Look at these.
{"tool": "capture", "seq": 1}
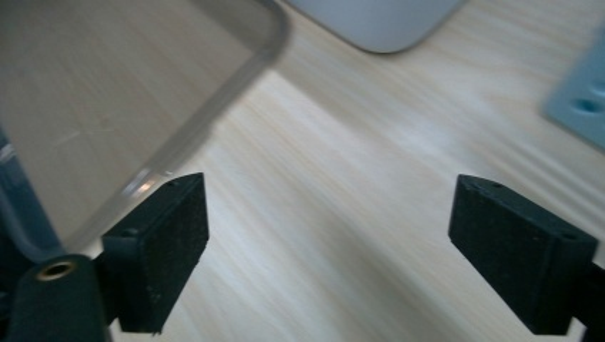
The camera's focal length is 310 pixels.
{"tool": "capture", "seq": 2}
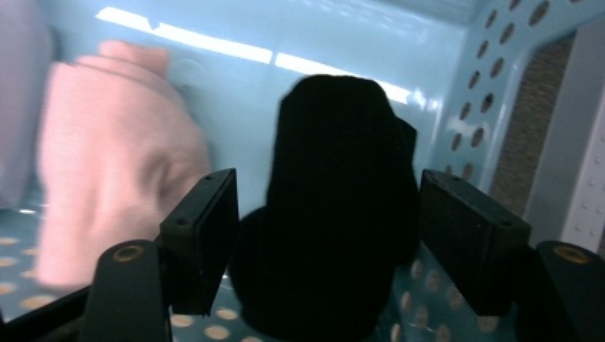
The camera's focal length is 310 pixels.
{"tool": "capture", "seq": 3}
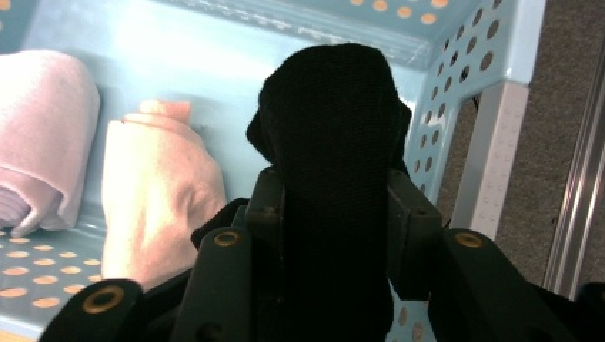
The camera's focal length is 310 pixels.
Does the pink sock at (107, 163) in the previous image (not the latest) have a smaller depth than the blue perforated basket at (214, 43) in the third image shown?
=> Yep
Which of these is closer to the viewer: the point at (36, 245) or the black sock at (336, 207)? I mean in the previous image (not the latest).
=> The black sock at (336, 207)
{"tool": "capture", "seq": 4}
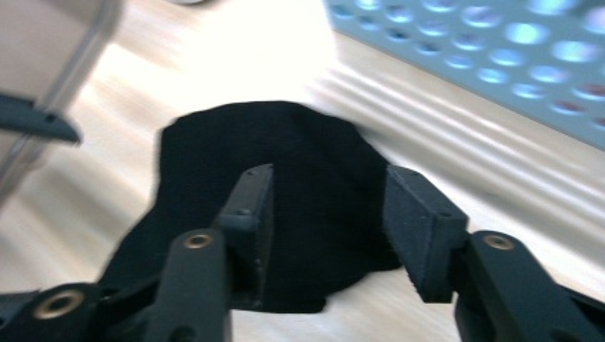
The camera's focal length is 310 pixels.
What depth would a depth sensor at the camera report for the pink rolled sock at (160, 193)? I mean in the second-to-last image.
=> 15.2 cm
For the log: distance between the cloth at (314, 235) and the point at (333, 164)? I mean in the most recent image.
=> 3.5 cm
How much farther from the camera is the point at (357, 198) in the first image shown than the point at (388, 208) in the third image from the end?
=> 5.1 cm
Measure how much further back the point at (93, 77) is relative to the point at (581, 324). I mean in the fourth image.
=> 16.5 cm
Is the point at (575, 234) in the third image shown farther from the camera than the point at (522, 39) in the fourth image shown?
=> Yep
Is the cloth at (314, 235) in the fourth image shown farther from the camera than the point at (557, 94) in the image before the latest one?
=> Nope
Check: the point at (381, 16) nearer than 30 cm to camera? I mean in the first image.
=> Yep
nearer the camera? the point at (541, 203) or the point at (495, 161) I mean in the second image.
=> The point at (541, 203)
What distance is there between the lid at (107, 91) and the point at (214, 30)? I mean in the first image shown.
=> 9.4 cm
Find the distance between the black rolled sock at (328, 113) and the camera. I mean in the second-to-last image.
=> 8.4 cm
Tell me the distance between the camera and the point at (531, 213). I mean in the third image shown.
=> 78.5 cm
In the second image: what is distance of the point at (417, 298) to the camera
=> 12.4 cm
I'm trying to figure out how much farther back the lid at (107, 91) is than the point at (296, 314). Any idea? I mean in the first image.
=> 7.9 cm
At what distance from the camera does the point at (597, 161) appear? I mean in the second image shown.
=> 7.9 cm
